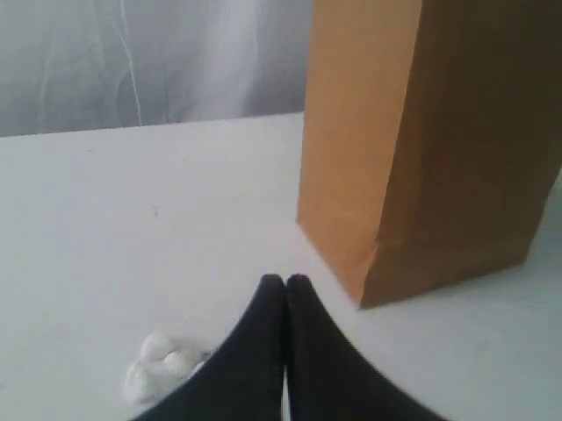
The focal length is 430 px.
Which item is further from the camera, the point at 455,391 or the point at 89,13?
the point at 89,13

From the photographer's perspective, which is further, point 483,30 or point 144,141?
point 144,141

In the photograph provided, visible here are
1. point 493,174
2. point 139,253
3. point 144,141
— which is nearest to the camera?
point 493,174

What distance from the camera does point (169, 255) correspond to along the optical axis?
1.379 feet

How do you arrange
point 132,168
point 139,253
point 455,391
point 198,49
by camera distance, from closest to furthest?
point 455,391, point 139,253, point 132,168, point 198,49

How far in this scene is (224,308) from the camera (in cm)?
36.4

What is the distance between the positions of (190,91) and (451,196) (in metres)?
0.561

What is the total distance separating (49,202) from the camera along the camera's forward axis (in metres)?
0.489

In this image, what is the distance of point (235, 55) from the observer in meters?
0.780

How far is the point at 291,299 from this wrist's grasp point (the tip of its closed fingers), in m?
0.022

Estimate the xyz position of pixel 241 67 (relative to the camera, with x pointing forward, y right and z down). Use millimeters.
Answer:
(793, -71, -226)

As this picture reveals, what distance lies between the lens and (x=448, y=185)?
1.109 feet

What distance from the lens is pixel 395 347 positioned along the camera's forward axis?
1.129 ft

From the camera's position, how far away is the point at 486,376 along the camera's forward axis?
1.079 feet

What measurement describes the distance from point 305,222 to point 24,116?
53.0 centimetres

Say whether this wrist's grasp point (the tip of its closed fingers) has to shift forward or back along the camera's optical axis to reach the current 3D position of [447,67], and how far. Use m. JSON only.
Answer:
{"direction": "forward", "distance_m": 0.165}

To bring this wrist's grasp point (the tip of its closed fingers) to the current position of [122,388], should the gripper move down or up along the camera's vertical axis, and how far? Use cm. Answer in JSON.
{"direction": "down", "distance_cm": 10.0}

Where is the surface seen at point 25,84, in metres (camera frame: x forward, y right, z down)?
(0.695, -0.404, -0.170)

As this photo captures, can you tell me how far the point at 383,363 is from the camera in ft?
1.083

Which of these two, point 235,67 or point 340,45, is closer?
point 340,45

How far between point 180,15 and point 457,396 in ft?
2.199

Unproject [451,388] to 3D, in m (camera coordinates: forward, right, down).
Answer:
(0.318, 0.125, 0.143)

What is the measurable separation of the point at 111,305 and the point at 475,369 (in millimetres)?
292

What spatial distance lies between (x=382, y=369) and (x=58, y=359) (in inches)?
9.21

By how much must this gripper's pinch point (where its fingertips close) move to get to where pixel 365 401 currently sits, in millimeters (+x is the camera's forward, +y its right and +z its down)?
(-56, 11, -1)

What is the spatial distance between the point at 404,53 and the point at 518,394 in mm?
258

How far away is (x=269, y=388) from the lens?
0.067 m
